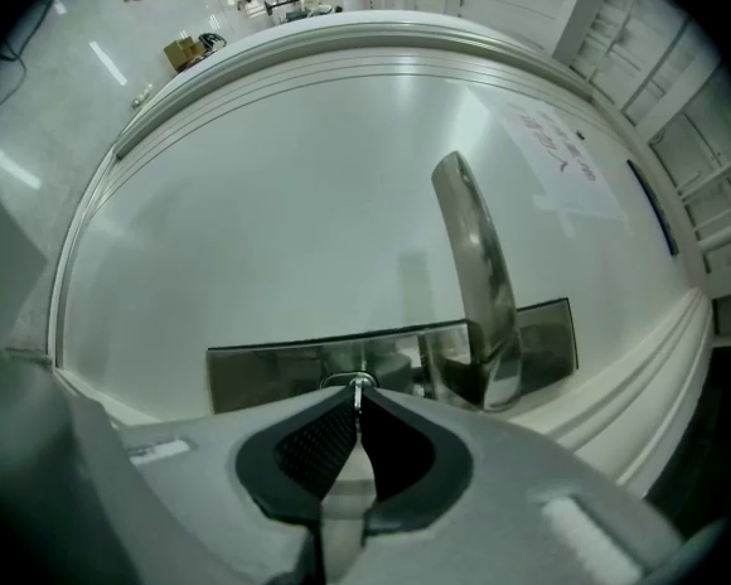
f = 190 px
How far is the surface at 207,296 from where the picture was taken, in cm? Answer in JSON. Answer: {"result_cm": 14.8}
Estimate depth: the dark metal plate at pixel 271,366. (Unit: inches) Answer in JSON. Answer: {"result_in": 4.9}
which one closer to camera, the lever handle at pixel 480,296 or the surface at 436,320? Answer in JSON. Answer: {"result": "lever handle at pixel 480,296"}
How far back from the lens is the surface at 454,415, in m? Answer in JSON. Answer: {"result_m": 0.064}
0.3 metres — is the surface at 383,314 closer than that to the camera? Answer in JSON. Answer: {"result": true}
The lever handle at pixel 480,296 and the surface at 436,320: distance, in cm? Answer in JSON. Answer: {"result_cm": 6.1}
